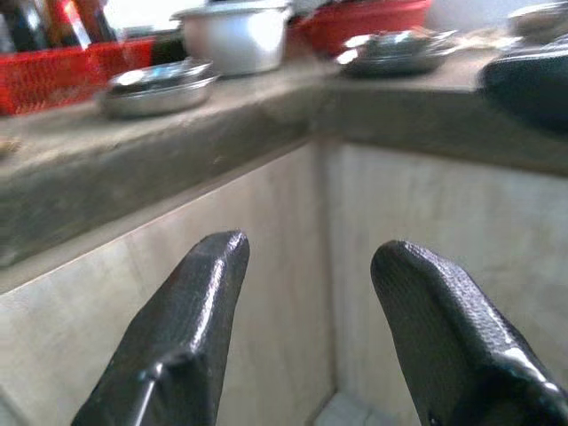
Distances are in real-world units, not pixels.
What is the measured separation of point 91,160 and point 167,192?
0.088 meters

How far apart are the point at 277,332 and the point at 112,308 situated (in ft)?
1.077

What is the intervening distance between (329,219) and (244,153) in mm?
246

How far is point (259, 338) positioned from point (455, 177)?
1.322 feet

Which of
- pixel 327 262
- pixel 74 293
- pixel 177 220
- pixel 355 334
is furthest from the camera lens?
pixel 355 334

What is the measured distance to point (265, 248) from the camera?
56.1 centimetres

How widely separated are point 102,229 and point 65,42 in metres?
0.445

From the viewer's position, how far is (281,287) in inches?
24.43

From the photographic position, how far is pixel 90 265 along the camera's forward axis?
0.370m

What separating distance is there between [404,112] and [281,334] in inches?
17.22

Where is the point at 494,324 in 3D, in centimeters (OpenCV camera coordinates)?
(3.7, 2.0, 6.3)

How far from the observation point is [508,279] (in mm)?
480

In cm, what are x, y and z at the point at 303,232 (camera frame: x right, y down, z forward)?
(3.0, 3.6, 61.7)

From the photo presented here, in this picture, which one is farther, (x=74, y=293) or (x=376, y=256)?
(x=74, y=293)

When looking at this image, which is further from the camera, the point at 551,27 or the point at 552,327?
the point at 552,327

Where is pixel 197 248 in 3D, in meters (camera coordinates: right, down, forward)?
(-0.021, 0.009, 0.086)

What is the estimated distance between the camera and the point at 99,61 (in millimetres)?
632

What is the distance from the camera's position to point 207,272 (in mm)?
73

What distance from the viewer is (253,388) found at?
65.6 centimetres

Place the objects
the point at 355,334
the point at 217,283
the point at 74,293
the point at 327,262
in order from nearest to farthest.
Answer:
the point at 217,283 → the point at 74,293 → the point at 327,262 → the point at 355,334

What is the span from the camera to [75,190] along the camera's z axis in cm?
33.8

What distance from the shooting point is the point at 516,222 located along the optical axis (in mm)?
440

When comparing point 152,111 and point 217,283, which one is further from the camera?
point 152,111
